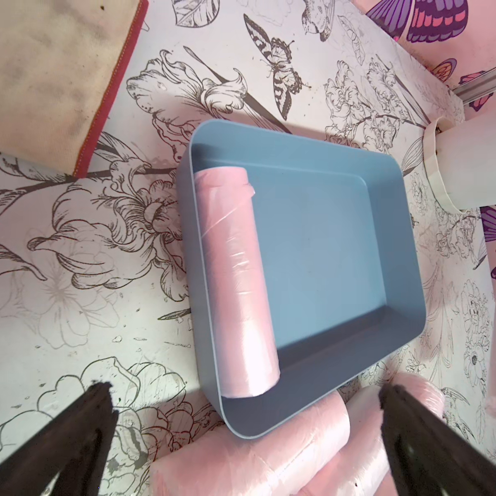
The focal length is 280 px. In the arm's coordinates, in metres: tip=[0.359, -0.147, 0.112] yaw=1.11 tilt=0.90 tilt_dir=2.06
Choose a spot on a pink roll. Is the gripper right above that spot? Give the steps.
Pink roll: at (246, 357)
Where the gripper would land: (155, 359)
Error right in the image ≈ 0.038 m
Error up in the image ≈ 0.003 m
Image right, in the arm's axes = (cos(yaw), sin(yaw)) = (cos(1.11), sin(1.11)) = (0.445, 0.896)
Image up, in the arm's axes = (-sin(yaw), cos(yaw)) = (-0.896, 0.445)
Move = error right × image right + error up × image up = 0.038 × (0.445, 0.896) + 0.003 × (-0.896, 0.445) = (0.014, 0.035) m
New position = tip + move = (0.359, -0.147) + (0.014, 0.035) = (0.373, -0.112) m
Distance to move = √(0.014² + 0.035²) = 0.038 m
Lined up (within 0.02 m)? 0.038 ≥ 0.02, so no
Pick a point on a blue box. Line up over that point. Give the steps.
Blue box: at (332, 218)
Where the gripper would land: (155, 359)
Error right in the image ≈ 0.175 m
Error up in the image ≈ 0.118 m
Image right, in the arm's axes = (cos(yaw), sin(yaw)) = (cos(1.11), sin(1.11)) = (0.445, 0.896)
Image up, in the arm's axes = (-sin(yaw), cos(yaw)) = (-0.896, 0.445)
Move = error right × image right + error up × image up = 0.175 × (0.445, 0.896) + 0.118 × (-0.896, 0.445) = (-0.028, 0.209) m
New position = tip + move = (0.359, -0.147) + (-0.028, 0.209) = (0.331, 0.062) m
Distance to move = √((-0.028)² + 0.209²) = 0.211 m
Already lined up (within 0.02 m)? 0.211 ≥ 0.02, so no
